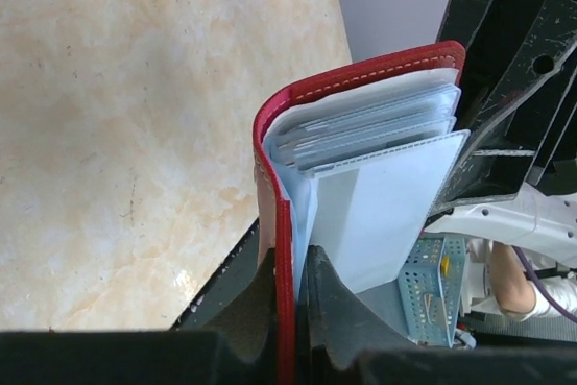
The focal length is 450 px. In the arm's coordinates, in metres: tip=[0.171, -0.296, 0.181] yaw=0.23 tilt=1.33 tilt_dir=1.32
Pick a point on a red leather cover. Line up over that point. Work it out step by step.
Red leather cover: pixel (442, 55)
Going straight down, the gripper lands at: (4, 260)
Gap right in the picture: about -0.002 m
Gap up in the picture: about 0.058 m
Picture right, in the arm's axes = (cos(yaw), sin(yaw)) = (cos(0.23), sin(0.23)) = (0.974, 0.228)
Picture up, in the arm's axes = (-sin(yaw), cos(yaw)) = (-0.228, 0.974)
Move = gap right * picture right + gap up * picture up = -0.002 * (0.974, 0.228) + 0.058 * (-0.228, 0.974) = (-0.015, 0.056) m
New position = tip + move = (0.171, -0.296) + (-0.015, 0.056) = (0.156, -0.240) m
Distance to move = sqrt((-0.015)^2 + 0.056^2) = 0.058 m
Already lined up (within 0.02 m)? 0.058 >= 0.02, so no
